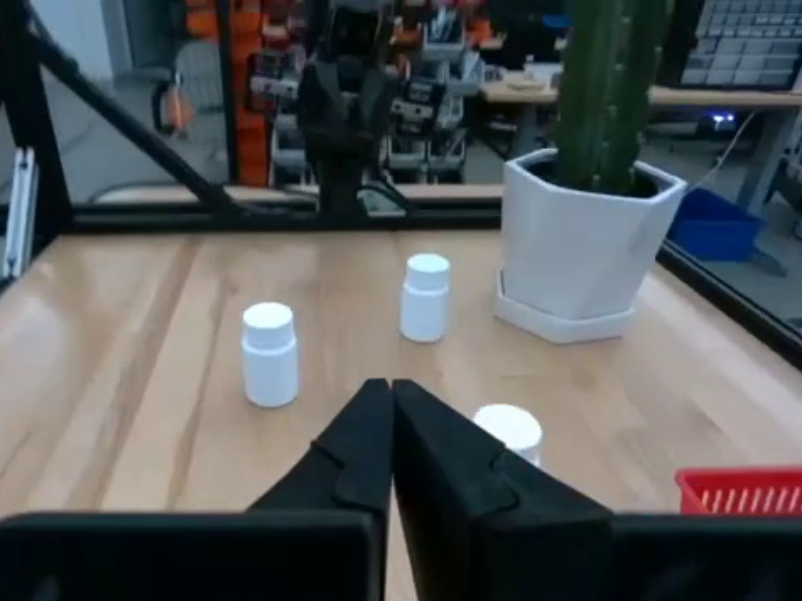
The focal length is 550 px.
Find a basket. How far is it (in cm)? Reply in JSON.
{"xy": [782, 490], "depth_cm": 28.6}
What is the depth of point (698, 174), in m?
3.17
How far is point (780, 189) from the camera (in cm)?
290.8
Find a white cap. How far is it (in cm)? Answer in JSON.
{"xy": [509, 422], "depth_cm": 29.6}
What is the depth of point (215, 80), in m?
2.62
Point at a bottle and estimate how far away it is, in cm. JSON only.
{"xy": [269, 340], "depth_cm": 38.3}
